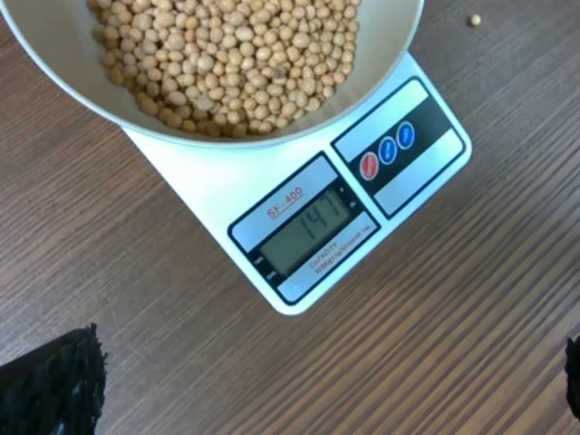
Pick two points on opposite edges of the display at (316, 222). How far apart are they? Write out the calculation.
Actual span ≈ 5.0 cm
Edge pixels: (271, 263), (341, 201)
Span in the image = √((341 − 271)² + (263 − 201)²) = 94 px
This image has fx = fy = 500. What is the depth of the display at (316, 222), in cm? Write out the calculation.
Depth = focal length × actual span / span in the image = 500 × 5.0 / 94 = 26.6 cm
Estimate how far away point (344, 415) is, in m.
0.283
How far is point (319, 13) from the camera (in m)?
0.247
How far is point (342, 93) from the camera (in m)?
0.226
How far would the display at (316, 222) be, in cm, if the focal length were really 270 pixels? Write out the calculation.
Depth = focal length × actual span / span in the image = 270 × 5.0 / 94 = 14.4 cm
